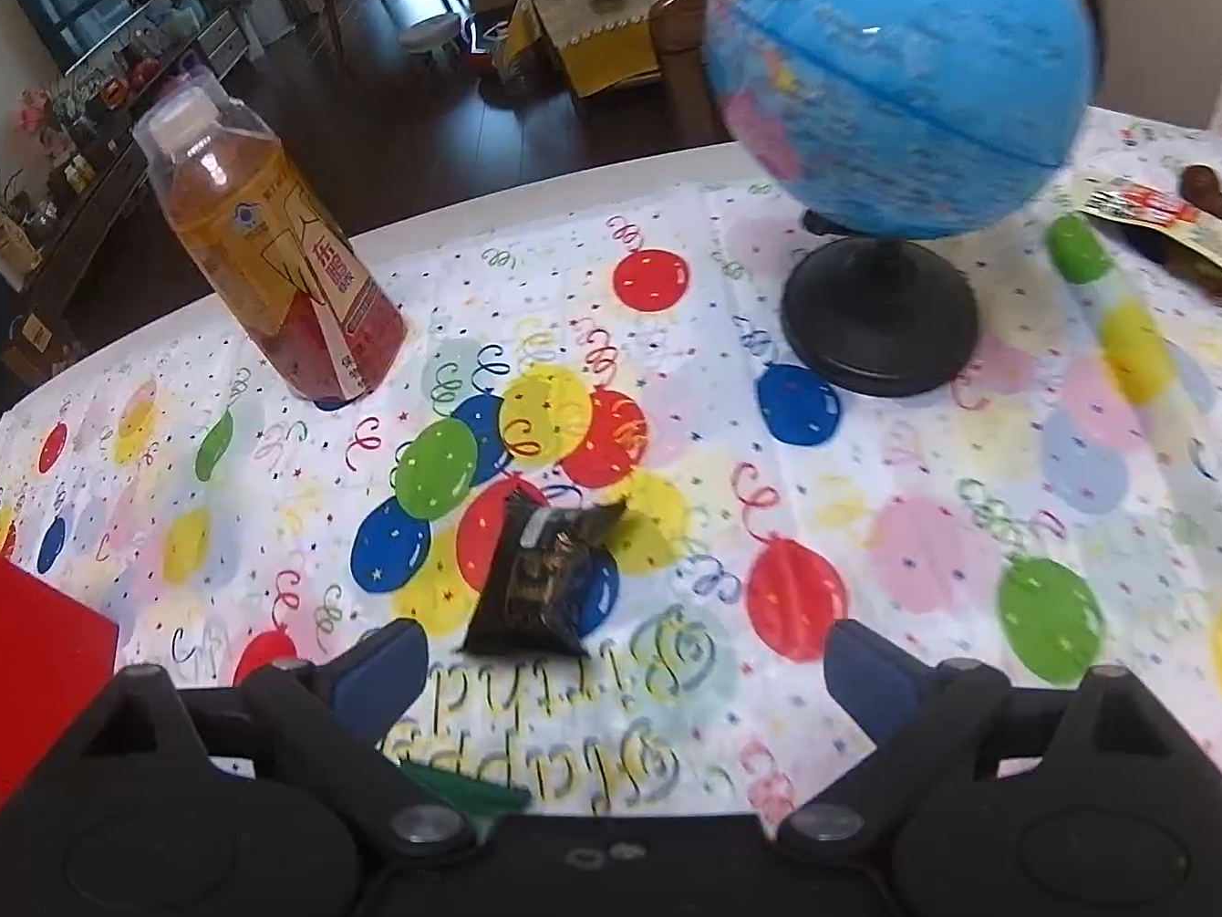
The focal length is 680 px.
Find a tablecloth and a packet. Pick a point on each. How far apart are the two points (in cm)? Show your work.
Tablecloth: pixel (964, 542), depth ≈ 24.0 cm
Packet: pixel (543, 574), depth ≈ 23.8 cm
Difference across the image ≈ 16.1 cm
Depth difference = 24.0 - 23.8 = 0.2 cm
Distance = √(difference across the image² + depth difference²) = √(16.1² + 0.2²) = 16.1 cm
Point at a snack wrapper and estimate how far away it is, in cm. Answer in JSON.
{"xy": [1192, 241], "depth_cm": 25.3}
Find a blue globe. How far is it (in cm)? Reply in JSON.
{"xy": [900, 77], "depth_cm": 14.7}
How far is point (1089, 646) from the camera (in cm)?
20.7
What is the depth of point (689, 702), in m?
0.233
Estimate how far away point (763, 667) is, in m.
0.234
